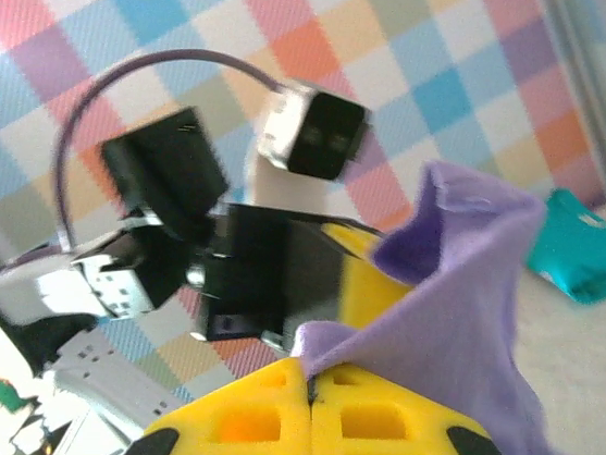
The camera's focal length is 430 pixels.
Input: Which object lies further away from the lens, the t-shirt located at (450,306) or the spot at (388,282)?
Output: spot at (388,282)
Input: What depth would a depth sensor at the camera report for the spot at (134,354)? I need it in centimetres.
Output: 75.5
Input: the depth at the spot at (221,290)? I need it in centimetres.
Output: 18.9
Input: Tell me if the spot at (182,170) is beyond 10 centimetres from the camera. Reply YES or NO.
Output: YES
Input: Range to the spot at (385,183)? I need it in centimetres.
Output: 74.2
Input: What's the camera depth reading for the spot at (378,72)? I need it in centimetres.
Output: 69.7
